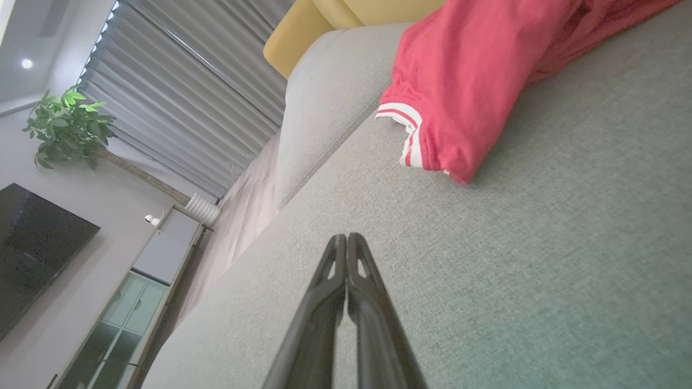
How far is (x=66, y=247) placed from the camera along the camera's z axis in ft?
6.90

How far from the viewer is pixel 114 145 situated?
11.217 feet

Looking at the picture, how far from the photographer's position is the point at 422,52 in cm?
24.1

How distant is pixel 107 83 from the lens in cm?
329.0

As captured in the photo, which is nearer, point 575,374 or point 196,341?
point 575,374

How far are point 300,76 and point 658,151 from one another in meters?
1.68

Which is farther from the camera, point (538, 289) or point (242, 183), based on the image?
point (242, 183)

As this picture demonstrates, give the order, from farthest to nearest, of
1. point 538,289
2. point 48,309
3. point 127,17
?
point 127,17 → point 48,309 → point 538,289

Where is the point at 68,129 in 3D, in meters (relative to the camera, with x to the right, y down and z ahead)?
(-2.683, -0.633, 2.650)

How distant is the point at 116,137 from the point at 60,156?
3.121 ft

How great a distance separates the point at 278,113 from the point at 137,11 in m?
1.76

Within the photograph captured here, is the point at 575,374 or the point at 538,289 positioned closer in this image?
the point at 575,374

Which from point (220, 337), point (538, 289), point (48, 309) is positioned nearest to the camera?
point (538, 289)

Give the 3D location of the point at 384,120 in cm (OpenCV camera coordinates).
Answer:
(4.8, -9.3, 36.2)

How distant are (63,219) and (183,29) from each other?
7.586 ft

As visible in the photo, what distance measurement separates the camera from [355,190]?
11.66 inches

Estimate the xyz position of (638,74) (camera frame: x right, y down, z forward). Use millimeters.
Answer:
(162, -67, 154)

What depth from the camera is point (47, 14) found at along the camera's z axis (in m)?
2.62

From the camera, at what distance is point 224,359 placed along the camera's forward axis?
0.971ft

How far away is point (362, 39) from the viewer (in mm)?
903

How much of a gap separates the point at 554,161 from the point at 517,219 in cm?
4.0

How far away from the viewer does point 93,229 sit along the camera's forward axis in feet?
7.75

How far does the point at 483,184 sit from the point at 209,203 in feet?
12.21
